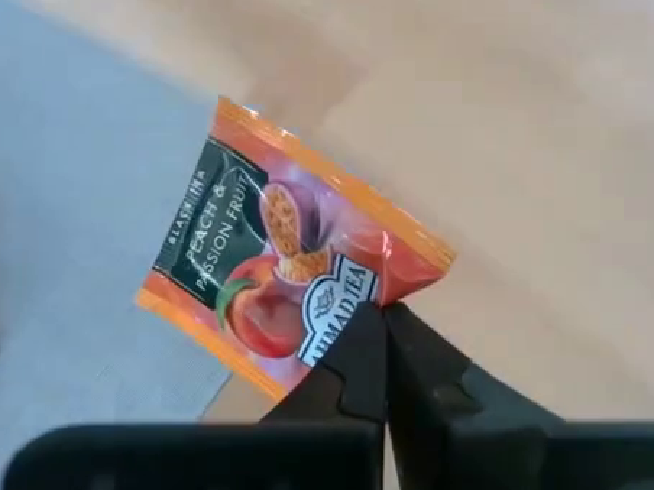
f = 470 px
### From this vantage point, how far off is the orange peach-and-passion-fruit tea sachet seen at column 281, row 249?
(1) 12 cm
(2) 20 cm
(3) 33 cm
1

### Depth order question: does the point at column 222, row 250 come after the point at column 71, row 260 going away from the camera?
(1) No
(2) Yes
1

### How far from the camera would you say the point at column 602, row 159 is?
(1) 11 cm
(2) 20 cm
2

